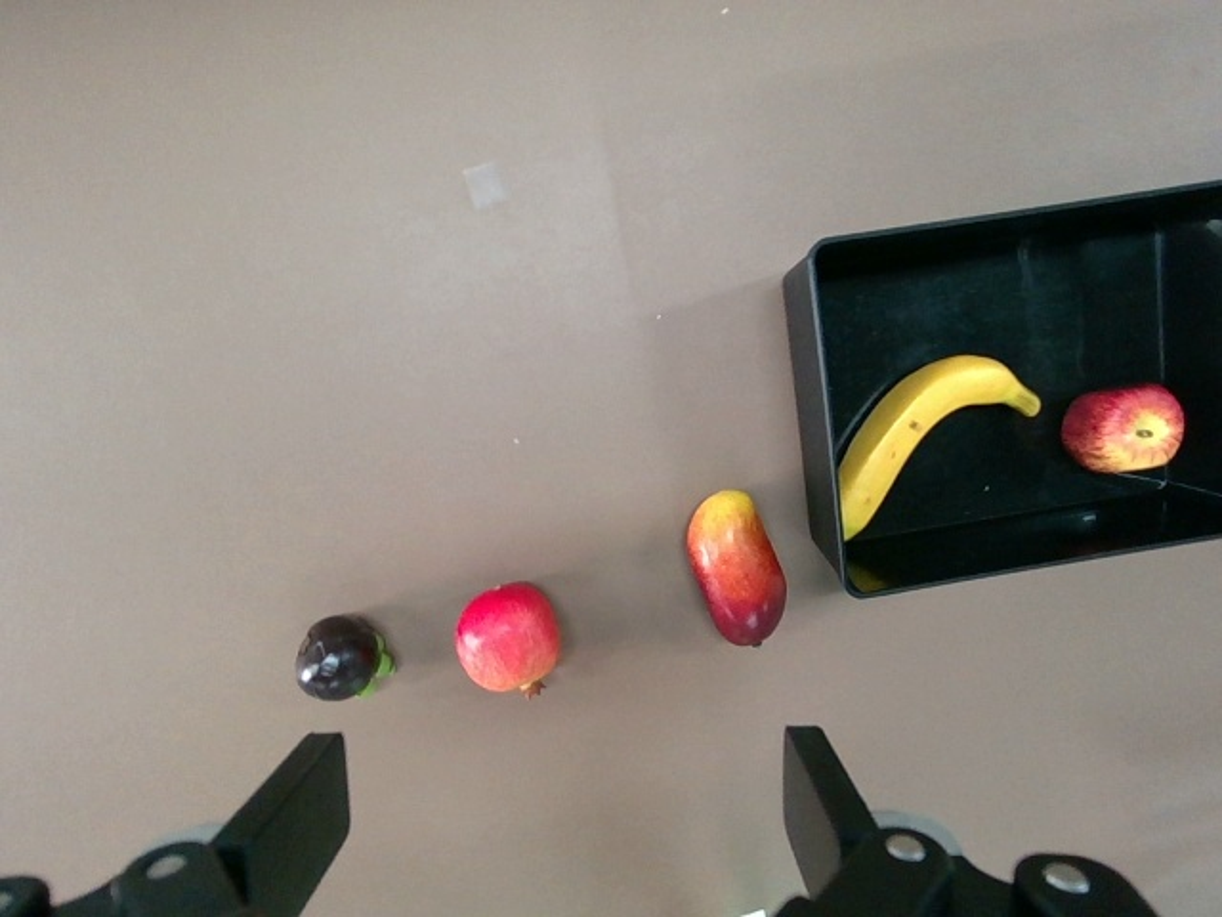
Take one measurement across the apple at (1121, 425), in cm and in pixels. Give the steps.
Real size ≈ 6.1 cm
Edges: (1117, 389), (1128, 471)
Size in pixels = √((1128 - 1117)² + (471 - 389)²) = 83 px
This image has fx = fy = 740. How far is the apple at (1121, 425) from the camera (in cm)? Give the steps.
Depth = focal length × real size / size in pixels = 740 × 6.1 / 83 = 54.4 cm
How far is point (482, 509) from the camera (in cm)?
58.1
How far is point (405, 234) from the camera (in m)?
0.544
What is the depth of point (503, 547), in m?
0.587
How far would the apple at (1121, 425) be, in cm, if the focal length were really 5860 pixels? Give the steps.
Depth = focal length × real size / size in pixels = 5860 × 6.1 / 83 = 430.7 cm
